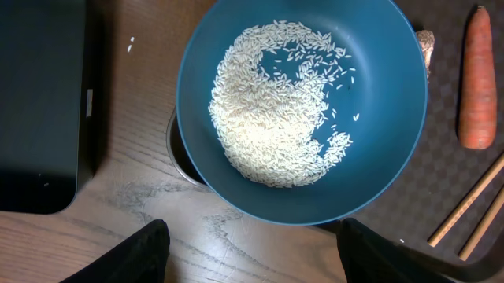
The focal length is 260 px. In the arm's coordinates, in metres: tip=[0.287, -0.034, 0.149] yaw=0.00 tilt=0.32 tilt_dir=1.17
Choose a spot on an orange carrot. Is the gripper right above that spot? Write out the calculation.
Orange carrot: at (478, 103)
Going straight down, the gripper lands at: (233, 152)
Error right in the image ≈ 0.231 m
Error up in the image ≈ 0.049 m
Image right, in the arm's axes = (cos(yaw), sin(yaw)) = (cos(0.00), sin(0.00)) = (1.000, 0.000)
Image up, in the arm's axes = (-sin(yaw), cos(yaw)) = (0.000, 1.000)
Move = error right × image right + error up × image up = 0.231 × (1.000, 0.000) + 0.049 × (0.000, 1.000) = (0.231, 0.049) m
Target = tip + move = (0.287, -0.034) + (0.231, 0.049) = (0.518, 0.015) m
Length of the move = √(0.231² + 0.049²) = 0.236 m
Lined up (within 0.02 m)? 0.236 ≥ 0.02, so no
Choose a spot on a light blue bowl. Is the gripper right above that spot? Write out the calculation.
Light blue bowl: at (366, 23)
Going straight down, the gripper lands at: (233, 152)
Error right in the image ≈ 0.112 m
Error up in the image ≈ 0.115 m
Image right, in the arm's axes = (cos(yaw), sin(yaw)) = (cos(0.00), sin(0.00)) = (1.000, 0.000)
Image up, in the arm's axes = (-sin(yaw), cos(yaw)) = (0.000, 1.000)
Move = error right × image right + error up × image up = 0.112 × (1.000, 0.000) + 0.115 × (0.000, 1.000) = (0.112, 0.115) m
Target = tip + move = (0.287, -0.034) + (0.112, 0.115) = (0.399, 0.081) m
Length of the move = √(0.112² + 0.115²) = 0.161 m
Lined up (within 0.02 m)? 0.161 ≥ 0.02, so no
